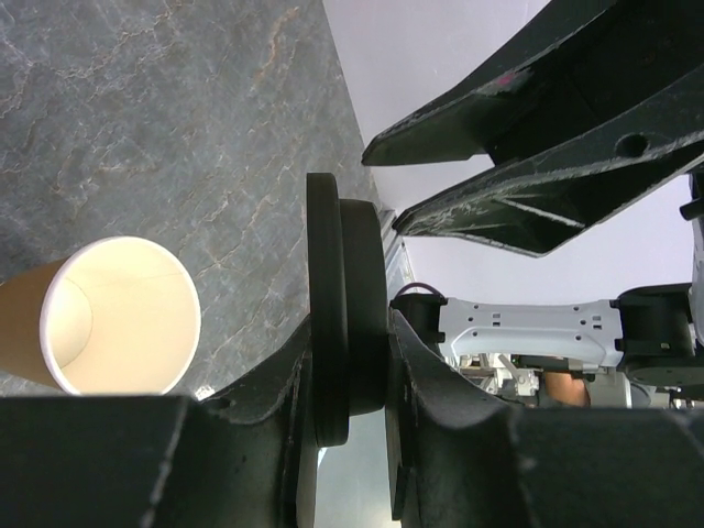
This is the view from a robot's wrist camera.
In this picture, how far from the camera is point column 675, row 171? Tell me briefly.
Relative to the camera, point column 675, row 171 sits at a depth of 15.1 cm.
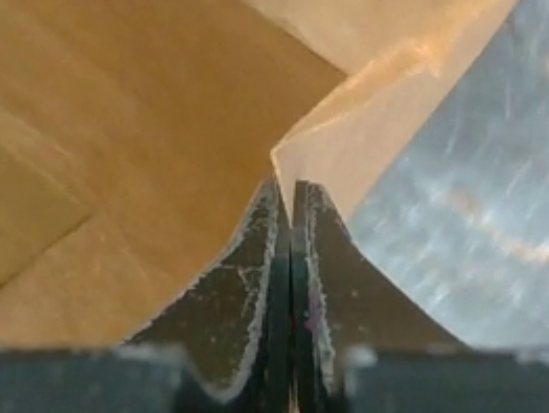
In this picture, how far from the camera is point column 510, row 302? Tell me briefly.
Relative to the camera, point column 510, row 302 sits at a depth of 50.3 cm.
